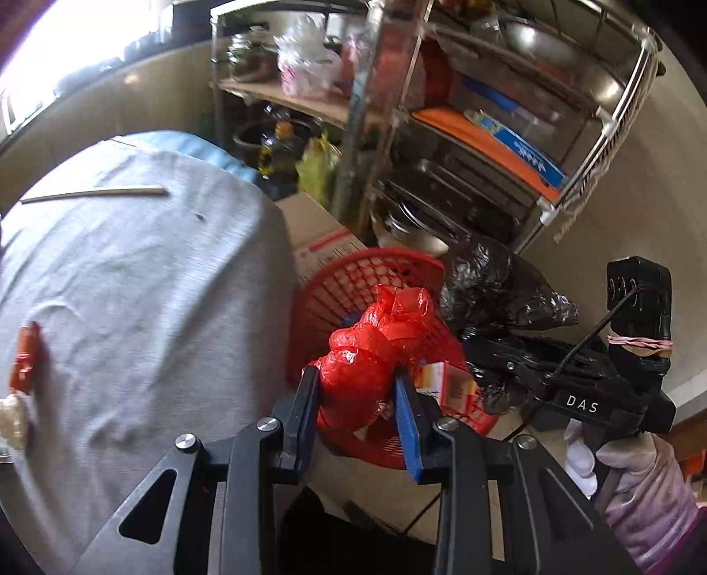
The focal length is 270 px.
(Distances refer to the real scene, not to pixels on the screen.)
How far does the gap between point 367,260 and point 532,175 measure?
33.8 cm

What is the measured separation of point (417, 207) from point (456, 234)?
9.7 cm

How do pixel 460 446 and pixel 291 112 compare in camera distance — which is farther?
pixel 291 112

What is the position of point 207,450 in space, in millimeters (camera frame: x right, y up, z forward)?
(-44, -45, 65)

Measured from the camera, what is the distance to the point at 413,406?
9.1cm

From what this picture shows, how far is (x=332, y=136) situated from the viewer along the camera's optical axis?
23.58 inches

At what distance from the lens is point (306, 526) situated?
7.09 inches

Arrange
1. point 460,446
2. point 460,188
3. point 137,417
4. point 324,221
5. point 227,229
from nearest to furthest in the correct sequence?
point 460,446, point 137,417, point 227,229, point 324,221, point 460,188

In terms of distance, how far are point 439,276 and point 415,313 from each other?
0.670 feet

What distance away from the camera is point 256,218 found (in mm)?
218

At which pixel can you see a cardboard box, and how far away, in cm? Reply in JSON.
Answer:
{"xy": [318, 239], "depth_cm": 48.3}

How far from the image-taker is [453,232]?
1.662 feet

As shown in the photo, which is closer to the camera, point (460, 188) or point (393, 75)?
point (393, 75)

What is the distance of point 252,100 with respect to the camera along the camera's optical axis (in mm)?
796

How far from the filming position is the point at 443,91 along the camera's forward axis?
0.492m

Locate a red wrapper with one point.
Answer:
[27,354]

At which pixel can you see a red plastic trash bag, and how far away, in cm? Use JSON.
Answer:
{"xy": [376, 350], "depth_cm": 11.7}

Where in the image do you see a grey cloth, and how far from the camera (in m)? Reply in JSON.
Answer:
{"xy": [146, 283], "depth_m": 0.183}

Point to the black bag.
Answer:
[495, 283]

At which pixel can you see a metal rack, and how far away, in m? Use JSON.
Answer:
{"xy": [464, 146], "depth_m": 0.359}

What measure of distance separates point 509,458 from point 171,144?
1.645 feet

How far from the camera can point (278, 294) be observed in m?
0.208

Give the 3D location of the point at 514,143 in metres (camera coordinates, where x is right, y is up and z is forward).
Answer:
(0.303, 0.300, 0.377)
